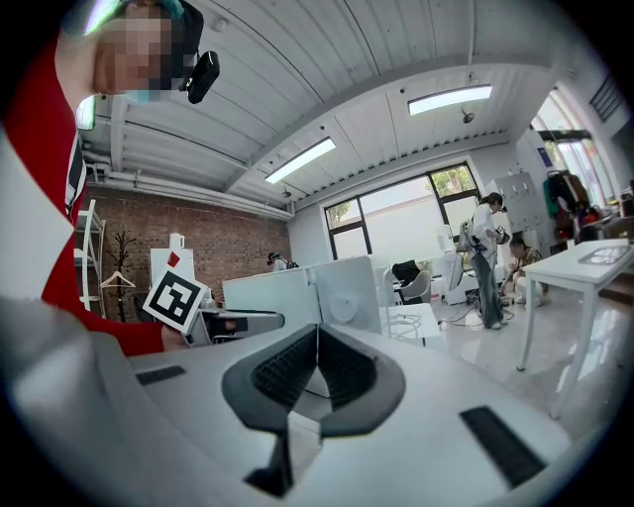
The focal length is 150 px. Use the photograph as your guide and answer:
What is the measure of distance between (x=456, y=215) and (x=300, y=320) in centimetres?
353.8

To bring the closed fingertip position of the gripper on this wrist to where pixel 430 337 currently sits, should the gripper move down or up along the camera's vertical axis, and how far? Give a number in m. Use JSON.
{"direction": "down", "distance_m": 0.200}

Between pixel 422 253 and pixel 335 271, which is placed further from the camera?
pixel 422 253

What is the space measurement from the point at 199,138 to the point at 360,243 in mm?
3482

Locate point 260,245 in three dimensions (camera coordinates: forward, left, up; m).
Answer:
(3.299, 1.329, 0.147)

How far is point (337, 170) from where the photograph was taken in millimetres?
2855

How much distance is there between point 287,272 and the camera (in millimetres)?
266

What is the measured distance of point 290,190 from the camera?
3.29 m

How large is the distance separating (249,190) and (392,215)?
3.12 m

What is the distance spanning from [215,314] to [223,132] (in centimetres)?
234.8

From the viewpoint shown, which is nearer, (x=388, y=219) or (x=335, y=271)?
(x=335, y=271)

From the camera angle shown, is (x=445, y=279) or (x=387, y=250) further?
(x=387, y=250)

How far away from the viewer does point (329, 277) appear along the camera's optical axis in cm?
23.3

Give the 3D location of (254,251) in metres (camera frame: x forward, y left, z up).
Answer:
(3.129, 1.399, 0.010)

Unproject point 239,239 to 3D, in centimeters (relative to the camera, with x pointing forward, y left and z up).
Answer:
(287.8, 162.6, 25.5)

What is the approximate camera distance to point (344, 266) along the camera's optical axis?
221mm

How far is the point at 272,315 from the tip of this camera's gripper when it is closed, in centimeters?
14.0

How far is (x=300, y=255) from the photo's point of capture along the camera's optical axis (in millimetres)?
3933

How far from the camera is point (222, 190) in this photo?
8.464 ft

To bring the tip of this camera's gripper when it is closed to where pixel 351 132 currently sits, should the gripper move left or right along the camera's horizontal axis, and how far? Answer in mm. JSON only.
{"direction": "right", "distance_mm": 506}

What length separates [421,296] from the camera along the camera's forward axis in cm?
126.8

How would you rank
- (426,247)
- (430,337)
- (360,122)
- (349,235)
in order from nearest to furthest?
(430,337) < (360,122) < (426,247) < (349,235)

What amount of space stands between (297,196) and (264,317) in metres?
3.77

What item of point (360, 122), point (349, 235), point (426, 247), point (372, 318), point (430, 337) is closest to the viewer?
point (372, 318)

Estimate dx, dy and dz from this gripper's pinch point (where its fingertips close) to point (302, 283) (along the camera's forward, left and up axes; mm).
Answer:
(141, 19, -1)

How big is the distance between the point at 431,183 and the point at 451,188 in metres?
0.43

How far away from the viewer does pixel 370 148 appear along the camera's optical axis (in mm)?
2264
